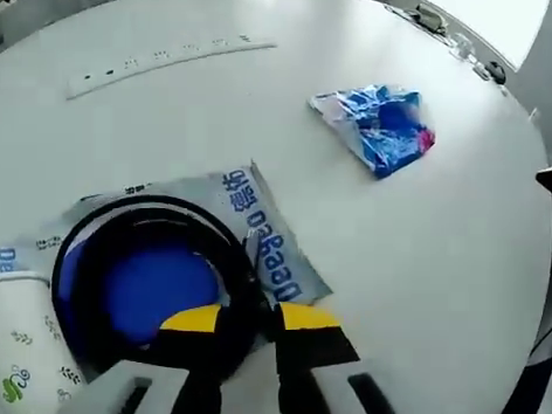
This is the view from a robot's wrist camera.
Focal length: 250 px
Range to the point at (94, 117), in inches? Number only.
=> 7.2
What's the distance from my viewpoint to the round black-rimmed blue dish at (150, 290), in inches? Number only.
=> 4.7
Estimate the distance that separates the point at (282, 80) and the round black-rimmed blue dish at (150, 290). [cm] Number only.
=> 24.7
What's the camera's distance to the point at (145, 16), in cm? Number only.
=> 33.5
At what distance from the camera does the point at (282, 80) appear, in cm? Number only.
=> 25.5
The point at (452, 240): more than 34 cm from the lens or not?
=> No
